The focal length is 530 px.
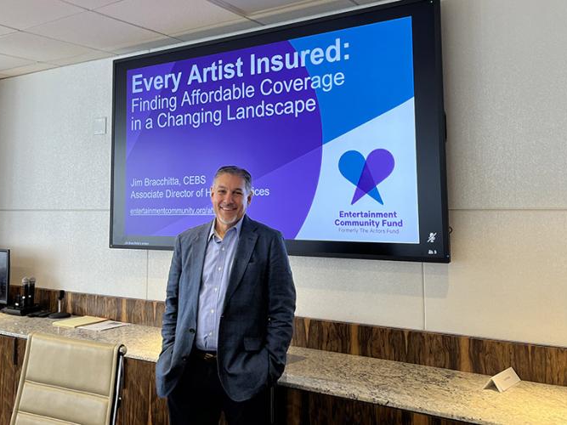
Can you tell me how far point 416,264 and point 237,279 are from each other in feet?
3.06

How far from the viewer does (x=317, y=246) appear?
2756mm

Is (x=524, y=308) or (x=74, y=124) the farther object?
(x=74, y=124)

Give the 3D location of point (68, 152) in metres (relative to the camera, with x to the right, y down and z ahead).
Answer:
(-1.60, -0.45, 3.88)

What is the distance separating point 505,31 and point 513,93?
0.30 metres

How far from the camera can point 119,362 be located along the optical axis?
177 cm

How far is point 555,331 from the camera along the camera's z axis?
7.47 feet

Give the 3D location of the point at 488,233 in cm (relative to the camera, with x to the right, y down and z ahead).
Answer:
(94, 10, 243)

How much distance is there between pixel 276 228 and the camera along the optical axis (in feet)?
9.46

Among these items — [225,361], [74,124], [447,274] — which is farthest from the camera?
[74,124]

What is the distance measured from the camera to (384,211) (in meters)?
2.58

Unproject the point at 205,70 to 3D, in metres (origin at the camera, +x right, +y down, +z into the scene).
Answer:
(-0.47, -0.85, 3.14)

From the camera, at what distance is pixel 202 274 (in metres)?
2.28

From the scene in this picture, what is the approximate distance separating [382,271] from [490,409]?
0.87m

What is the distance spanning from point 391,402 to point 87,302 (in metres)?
2.47

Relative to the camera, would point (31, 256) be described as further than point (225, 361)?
Yes

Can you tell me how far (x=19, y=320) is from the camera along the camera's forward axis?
139 inches

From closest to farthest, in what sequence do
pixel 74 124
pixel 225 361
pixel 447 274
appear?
pixel 225 361
pixel 447 274
pixel 74 124

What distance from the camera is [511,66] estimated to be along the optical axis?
2.39 metres

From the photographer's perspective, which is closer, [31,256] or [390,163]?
[390,163]

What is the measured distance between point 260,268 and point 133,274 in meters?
1.61

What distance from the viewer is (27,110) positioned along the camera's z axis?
4.15m

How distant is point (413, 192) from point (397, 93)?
1.59 ft
